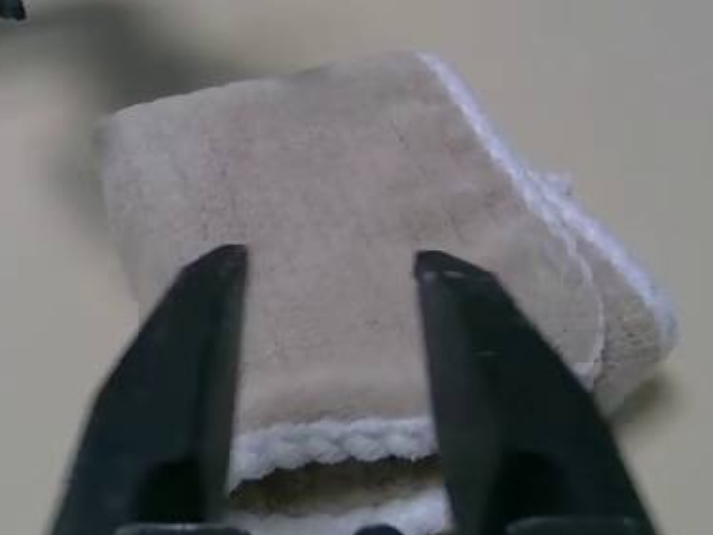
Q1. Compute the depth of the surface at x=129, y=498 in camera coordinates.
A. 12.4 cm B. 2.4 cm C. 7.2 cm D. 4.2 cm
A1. C

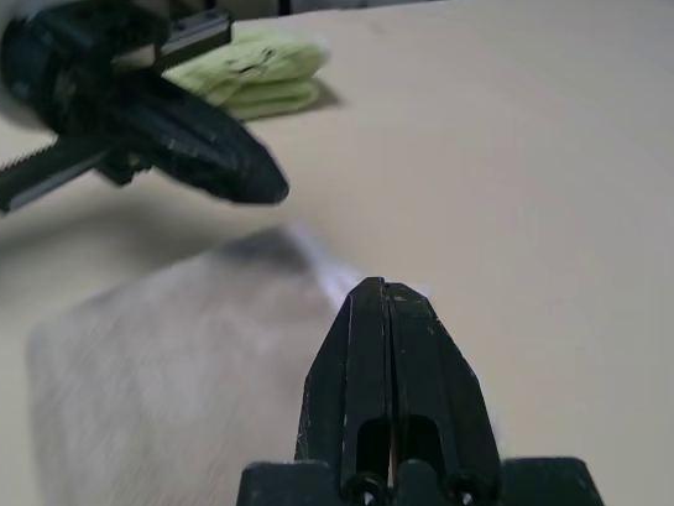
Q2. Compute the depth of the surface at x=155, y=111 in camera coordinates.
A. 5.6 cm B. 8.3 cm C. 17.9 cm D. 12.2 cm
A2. C

